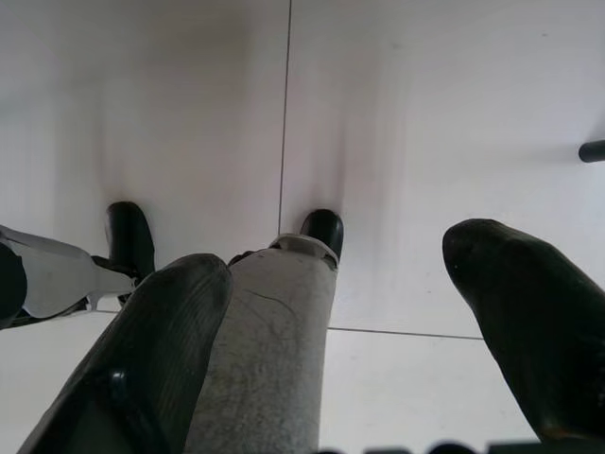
How much farther than point x=24, y=305 is point x=342, y=126 from the camera?
25.8 centimetres

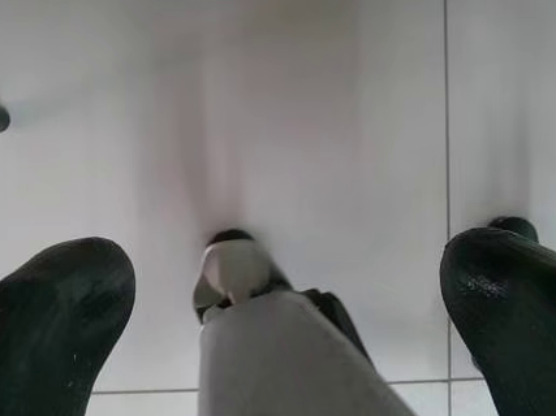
How much farther than point x=531, y=269 is point x=460, y=13 from the camera?
54.6 centimetres

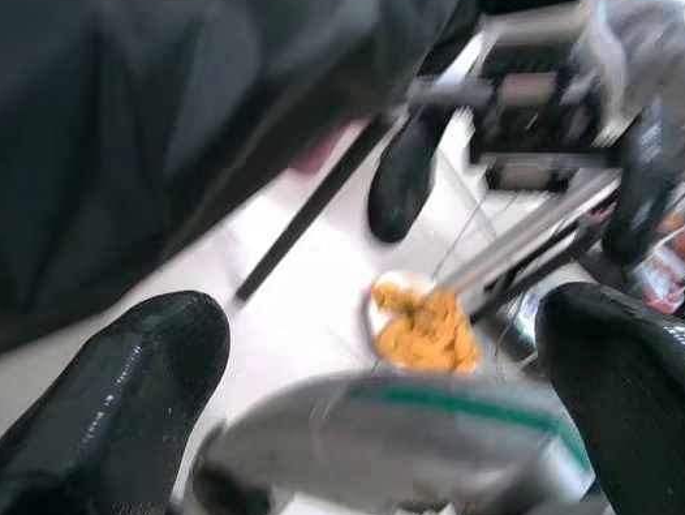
How much farther than point x=545, y=356 is point x=667, y=155 from the camera?
11.7 centimetres

